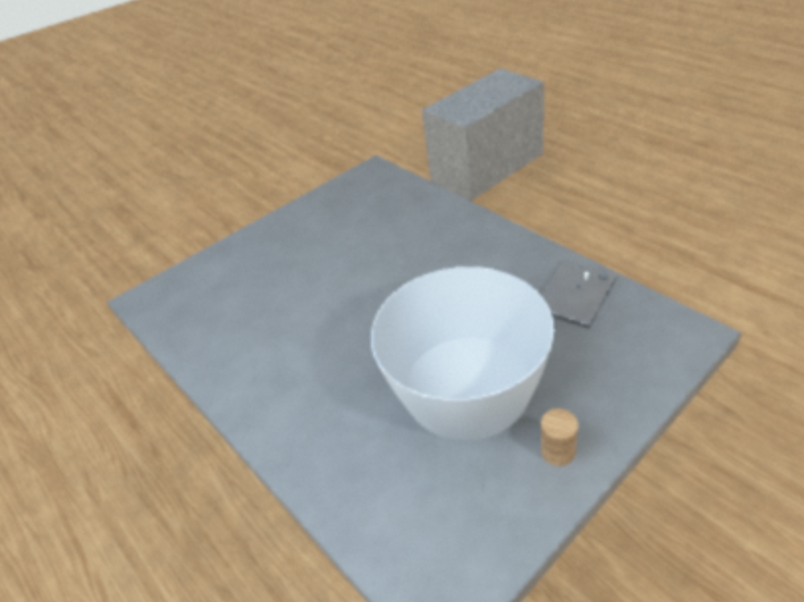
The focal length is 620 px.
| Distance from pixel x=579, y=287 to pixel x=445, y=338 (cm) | 21 |
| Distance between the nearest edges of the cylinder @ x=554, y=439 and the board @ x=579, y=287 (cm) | 17 |
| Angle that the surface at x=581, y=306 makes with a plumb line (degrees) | 90 |
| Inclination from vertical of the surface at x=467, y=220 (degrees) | 90 |
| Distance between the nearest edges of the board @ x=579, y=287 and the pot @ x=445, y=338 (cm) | 7 |
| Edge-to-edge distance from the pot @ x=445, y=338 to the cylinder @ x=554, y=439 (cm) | 3 |
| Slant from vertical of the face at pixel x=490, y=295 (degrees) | 12 |
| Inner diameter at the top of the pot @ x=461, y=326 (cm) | 20 |
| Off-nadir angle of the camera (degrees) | 47 |
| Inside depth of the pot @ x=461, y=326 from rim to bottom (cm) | 10 |
